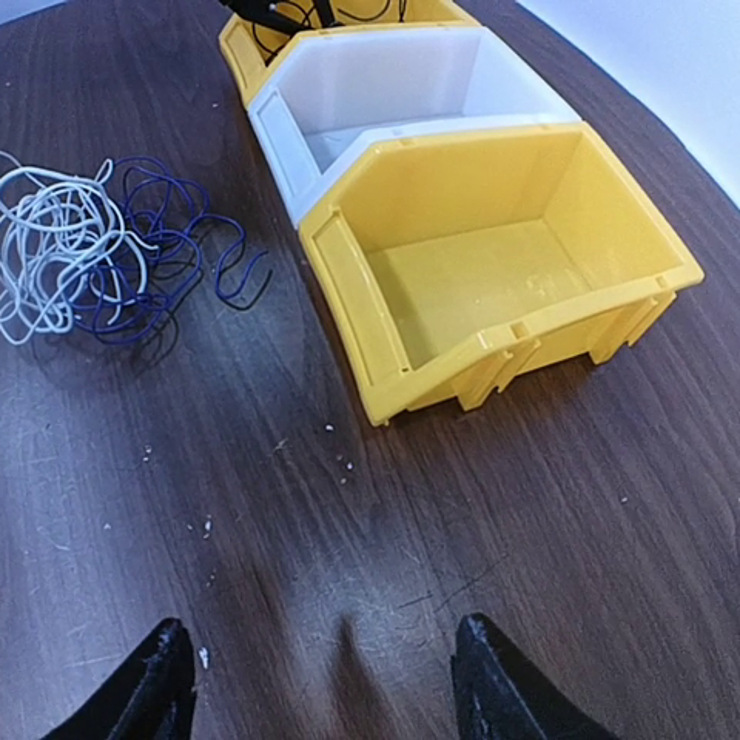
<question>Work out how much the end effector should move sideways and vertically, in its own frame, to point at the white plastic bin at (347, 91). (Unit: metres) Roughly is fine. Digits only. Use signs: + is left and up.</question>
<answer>-0.02, 0.13</answer>
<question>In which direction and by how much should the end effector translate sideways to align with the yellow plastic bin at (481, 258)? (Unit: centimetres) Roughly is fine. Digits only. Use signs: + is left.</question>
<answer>-10</answer>
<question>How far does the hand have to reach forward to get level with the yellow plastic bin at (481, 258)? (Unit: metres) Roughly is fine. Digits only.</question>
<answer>0.24</answer>
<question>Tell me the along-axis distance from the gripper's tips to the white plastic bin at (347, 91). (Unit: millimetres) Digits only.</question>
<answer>317</answer>
